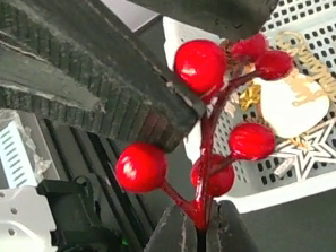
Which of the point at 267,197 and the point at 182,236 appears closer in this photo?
the point at 182,236

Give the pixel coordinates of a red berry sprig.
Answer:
(215,103)

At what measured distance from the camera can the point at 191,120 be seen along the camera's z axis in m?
0.075

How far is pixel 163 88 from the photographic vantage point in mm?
71

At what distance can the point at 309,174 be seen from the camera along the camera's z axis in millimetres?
470

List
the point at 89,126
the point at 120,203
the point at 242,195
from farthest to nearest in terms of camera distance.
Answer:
the point at 120,203
the point at 242,195
the point at 89,126

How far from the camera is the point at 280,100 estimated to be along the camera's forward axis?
1.612ft

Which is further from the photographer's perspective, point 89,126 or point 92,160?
point 92,160

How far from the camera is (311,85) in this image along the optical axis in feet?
1.600

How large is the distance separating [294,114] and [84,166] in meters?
0.278

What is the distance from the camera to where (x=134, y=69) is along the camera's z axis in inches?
2.67

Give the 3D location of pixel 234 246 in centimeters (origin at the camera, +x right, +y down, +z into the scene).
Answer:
(1.1, 1.9, 7.3)

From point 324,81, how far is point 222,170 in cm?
43.6

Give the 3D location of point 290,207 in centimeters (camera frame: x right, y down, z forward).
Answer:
(13.0, 8.5, 47.7)

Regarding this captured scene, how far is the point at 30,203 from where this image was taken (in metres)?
0.389

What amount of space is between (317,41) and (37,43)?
0.514 m

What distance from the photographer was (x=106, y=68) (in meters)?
0.065

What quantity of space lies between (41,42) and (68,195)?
378mm
